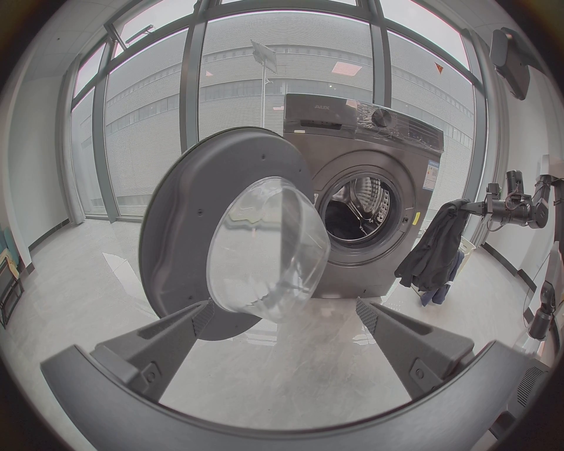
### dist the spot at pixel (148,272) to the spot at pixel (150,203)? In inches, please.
3.2 in

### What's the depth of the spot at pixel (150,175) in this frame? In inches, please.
45.0 in

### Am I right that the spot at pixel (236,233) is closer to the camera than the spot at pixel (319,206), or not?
yep

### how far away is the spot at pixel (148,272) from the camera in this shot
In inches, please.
5.5 in

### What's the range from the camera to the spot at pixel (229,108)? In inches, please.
38.5 in

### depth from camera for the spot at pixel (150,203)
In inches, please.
5.3 in

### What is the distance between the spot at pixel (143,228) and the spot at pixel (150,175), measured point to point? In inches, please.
62.2 in

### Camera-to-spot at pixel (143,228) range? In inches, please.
5.1 in

